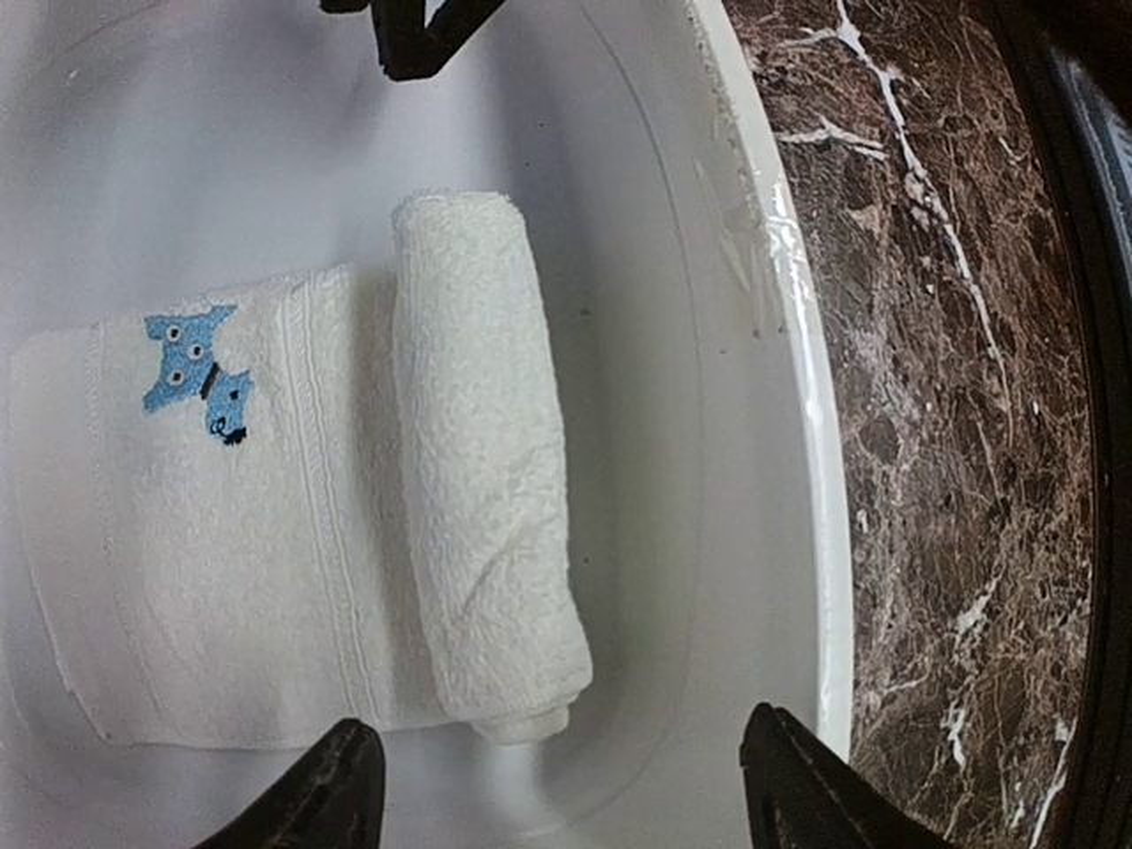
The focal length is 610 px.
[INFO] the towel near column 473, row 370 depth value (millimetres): 132
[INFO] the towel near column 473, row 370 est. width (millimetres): 36
